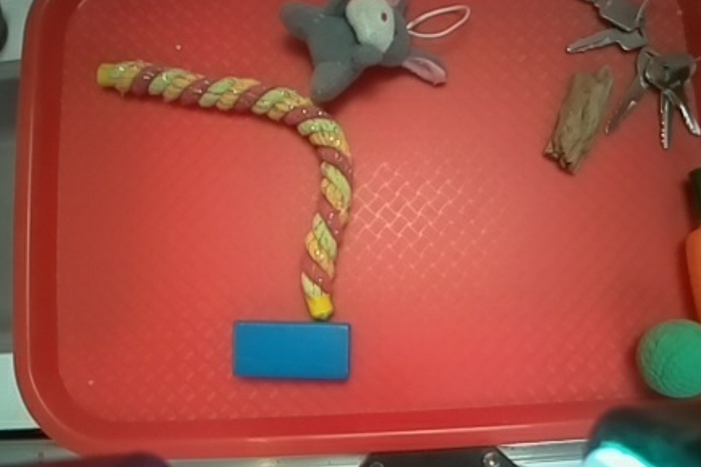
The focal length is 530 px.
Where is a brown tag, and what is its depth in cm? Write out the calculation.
Pixel: (580, 119)
Endpoints: (563, 168), (598, 69)
Span in the image = √((598 − 563)² + (168 − 69)²) = 105 px
True span ≈ 6.1 cm
Depth = focal length × true span ÷ span in the image = 530 × 6.1 ÷ 105 = 30.8 cm
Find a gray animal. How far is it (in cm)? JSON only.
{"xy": [353, 41], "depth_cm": 28.6}
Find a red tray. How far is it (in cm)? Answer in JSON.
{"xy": [52, 227], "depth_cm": 29.7}
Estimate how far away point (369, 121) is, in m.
0.299
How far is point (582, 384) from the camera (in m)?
0.290
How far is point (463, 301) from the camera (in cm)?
29.3
